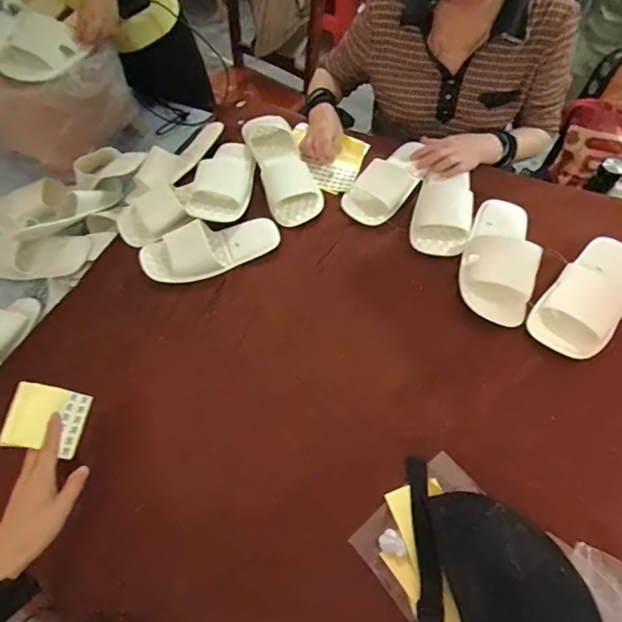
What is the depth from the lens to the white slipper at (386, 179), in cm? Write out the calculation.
Opposite edges: (419, 142), (355, 221)
Actual size across the line of sight ≈ 19.5 cm
Size in the image = sqrt((419 - 355)^2 + (221 - 142)^2) = 102 px
Focal length ≈ 430 px
Depth = focal length * actual size / size in the image = 430 * 19.5 / 102 = 82.2 cm
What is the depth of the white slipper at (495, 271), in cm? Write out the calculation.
Opposite edges: (519, 206), (485, 319)
Actual size across the line of sight ≈ 20.3 cm
Size in the image = sqrt((519 - 485)^2 + (319 - 206)^2) = 118 px
Depth = focal length * actual size / size in the image = 430 * 20.3 / 118 = 74.0 cm
